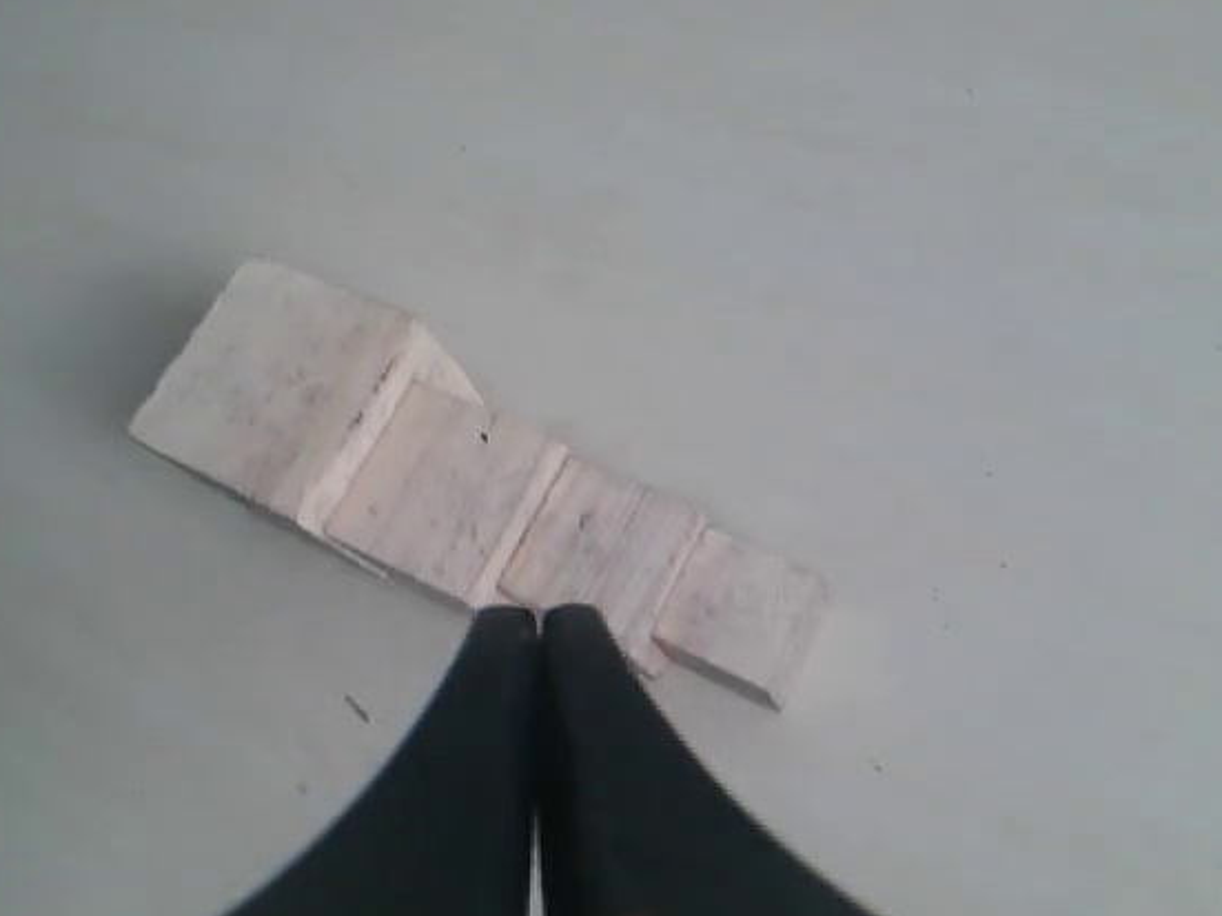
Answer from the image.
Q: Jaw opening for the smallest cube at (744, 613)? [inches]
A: About 1.8 inches.
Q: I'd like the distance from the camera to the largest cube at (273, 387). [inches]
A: About 14.5 inches.
